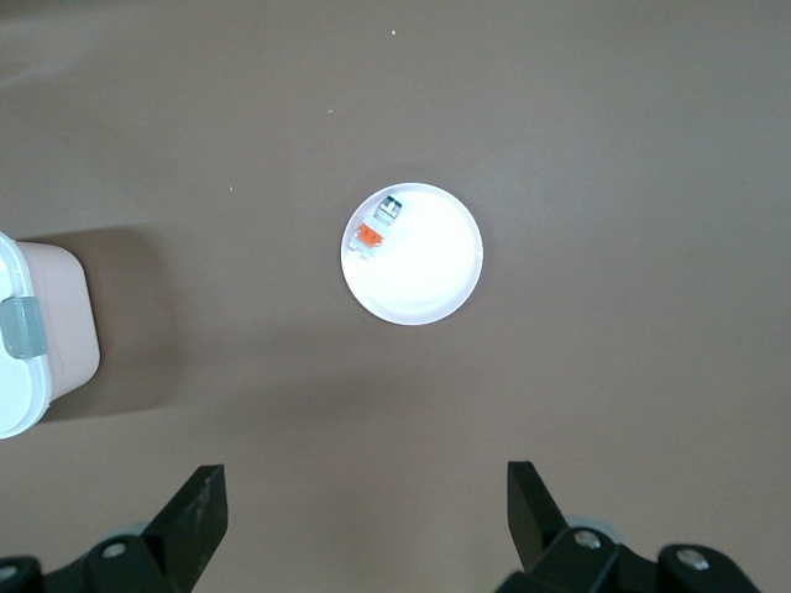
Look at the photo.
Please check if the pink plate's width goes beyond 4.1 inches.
Yes.
